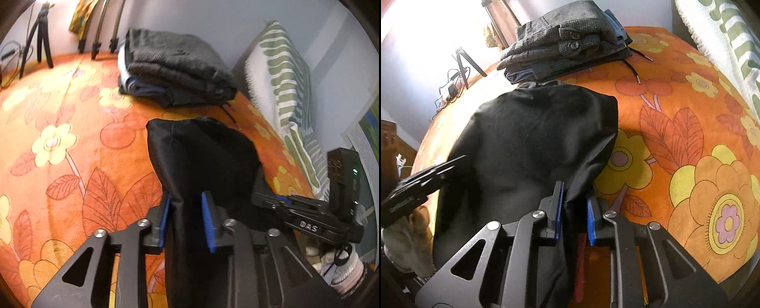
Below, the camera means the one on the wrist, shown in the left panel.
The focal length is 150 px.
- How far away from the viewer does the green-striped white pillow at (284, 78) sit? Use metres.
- 0.418m
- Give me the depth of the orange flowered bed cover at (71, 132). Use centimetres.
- 14.1cm
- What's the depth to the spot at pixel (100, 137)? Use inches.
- 6.2in
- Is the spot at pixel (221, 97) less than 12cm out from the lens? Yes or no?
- no
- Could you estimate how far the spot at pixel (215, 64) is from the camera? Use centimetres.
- 23.8cm
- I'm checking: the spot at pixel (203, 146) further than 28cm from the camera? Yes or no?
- no
